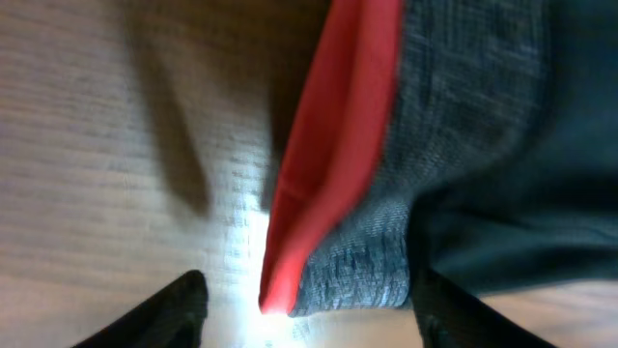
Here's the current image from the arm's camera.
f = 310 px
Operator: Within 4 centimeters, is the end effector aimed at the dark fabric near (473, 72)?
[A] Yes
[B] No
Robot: B
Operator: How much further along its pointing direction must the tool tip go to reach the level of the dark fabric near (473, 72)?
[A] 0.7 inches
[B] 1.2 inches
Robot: B
